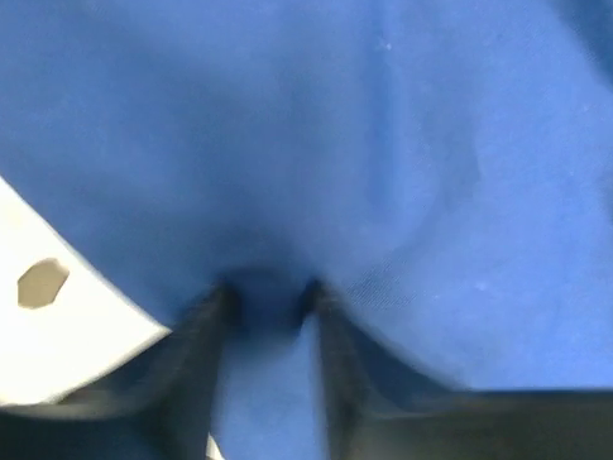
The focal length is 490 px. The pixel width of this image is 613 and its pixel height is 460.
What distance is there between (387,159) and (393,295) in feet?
0.143

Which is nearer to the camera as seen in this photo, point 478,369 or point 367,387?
point 367,387

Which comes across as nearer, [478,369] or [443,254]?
[443,254]

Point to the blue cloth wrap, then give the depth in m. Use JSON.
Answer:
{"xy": [393, 91], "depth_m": 0.125}

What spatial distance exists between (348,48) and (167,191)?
5.8 cm

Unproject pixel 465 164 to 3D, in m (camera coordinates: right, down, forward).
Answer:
(0.044, -0.018, 0.137)

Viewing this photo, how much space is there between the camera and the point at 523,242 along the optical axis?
15.1 centimetres

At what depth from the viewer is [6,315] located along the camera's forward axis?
5.50 inches

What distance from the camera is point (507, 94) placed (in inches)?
5.11

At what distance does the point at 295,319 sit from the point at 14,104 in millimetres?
95

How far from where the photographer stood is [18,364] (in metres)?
0.148

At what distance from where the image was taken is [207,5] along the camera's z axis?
0.110 meters

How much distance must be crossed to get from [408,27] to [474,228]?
2.42 inches

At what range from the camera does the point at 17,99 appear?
0.374 ft

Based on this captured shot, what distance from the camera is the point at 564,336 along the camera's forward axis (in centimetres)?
17.0

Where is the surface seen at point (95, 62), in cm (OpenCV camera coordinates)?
(-5.0, -3.9, 11.3)

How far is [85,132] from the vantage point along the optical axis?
0.389 ft

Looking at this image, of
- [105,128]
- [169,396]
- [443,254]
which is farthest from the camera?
[443,254]
